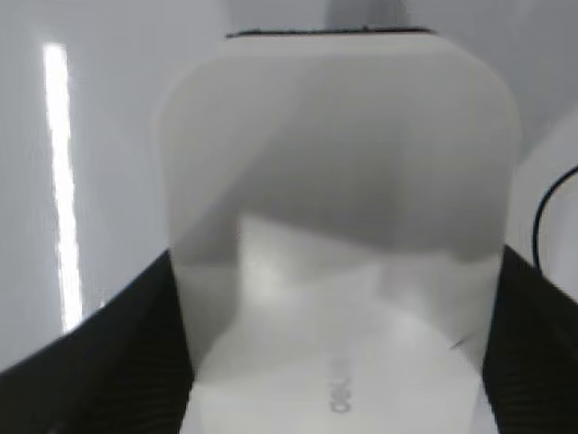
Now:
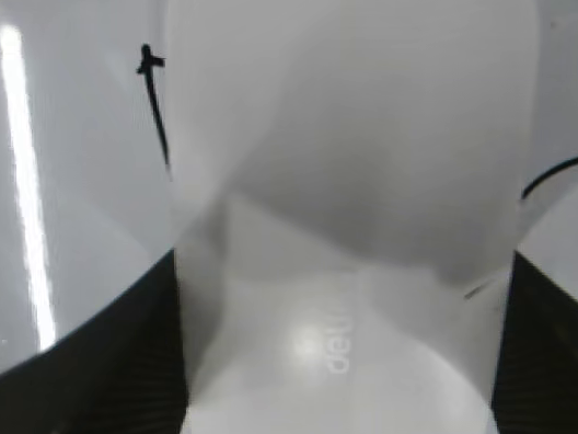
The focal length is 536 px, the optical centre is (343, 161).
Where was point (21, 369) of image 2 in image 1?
on the gripper
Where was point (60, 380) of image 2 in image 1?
on the gripper
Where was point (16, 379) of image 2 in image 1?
on the gripper
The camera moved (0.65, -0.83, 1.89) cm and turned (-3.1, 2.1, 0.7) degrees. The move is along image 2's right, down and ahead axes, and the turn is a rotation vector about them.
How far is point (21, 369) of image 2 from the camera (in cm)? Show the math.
In image 1: it moves with the camera, so can't triangulate
Estimated depth: about 7.2 cm
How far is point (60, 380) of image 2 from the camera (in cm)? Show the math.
In image 1: it moves with the camera, so can't triangulate
Estimated depth: about 6.9 cm
